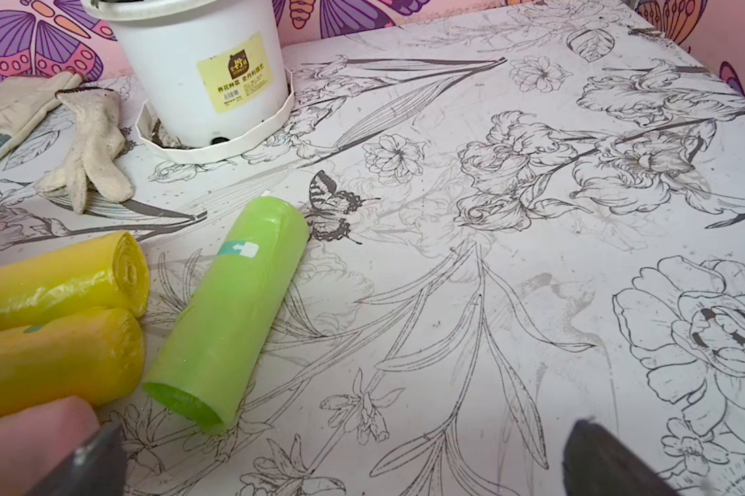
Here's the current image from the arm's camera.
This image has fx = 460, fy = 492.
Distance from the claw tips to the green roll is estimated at 0.17m.
